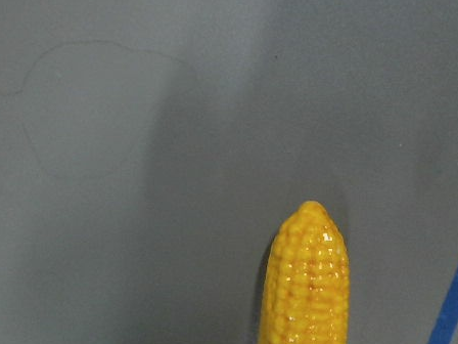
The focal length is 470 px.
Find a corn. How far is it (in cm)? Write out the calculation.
Position in the image: (304, 324)
Edge pixels: (265, 281), (348, 287)
Size in the image = √((348 − 265)² + (287 − 281)²) = 83 px
Physical size ≈ 3.5 cm
Depth = focal length × physical size ÷ size in the image = 470 × 3.5 ÷ 83 = 19.8 cm
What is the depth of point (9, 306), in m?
0.229
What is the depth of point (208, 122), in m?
0.223
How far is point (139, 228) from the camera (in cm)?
22.6
